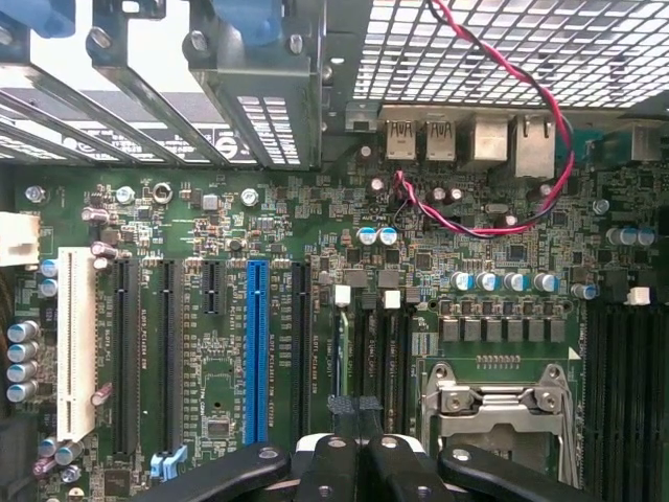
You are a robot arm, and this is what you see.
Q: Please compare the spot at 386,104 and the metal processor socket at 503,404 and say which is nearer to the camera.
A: Going with the spot at 386,104.
